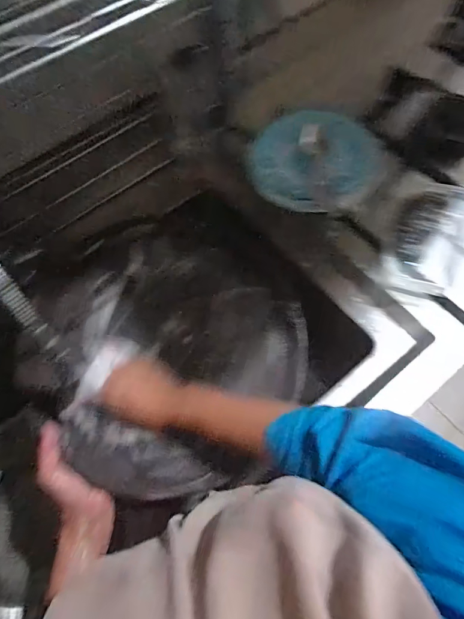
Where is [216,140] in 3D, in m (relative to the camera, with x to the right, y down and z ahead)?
(-0.028, -0.306, 0.730)

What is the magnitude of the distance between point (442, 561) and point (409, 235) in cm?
47.6

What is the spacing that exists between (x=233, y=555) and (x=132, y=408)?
0.23 m

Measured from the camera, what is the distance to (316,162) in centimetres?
65.2

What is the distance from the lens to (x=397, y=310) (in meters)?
0.60

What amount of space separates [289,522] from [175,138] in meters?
0.63

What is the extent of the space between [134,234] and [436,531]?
462 millimetres

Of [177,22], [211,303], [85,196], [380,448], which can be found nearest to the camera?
[380,448]

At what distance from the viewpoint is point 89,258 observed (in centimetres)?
53.4

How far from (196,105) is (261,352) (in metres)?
0.44

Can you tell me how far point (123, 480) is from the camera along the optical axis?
0.48 m

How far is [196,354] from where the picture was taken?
20.64 inches

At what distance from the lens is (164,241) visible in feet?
1.81

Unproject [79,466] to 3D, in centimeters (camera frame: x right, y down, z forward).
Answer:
(-17.8, 18.2, 46.8)

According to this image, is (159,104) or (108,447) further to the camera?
(159,104)

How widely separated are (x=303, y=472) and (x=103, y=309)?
1.057 ft

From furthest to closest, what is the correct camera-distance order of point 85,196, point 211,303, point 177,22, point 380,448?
point 85,196 > point 177,22 > point 211,303 > point 380,448

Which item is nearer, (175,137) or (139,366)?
(139,366)

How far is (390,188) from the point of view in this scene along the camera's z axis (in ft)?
2.00

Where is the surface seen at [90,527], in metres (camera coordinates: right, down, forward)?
(-0.163, 0.251, 0.465)

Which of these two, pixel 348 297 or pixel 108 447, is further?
pixel 348 297

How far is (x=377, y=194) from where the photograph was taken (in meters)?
0.61

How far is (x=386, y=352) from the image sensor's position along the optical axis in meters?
0.58
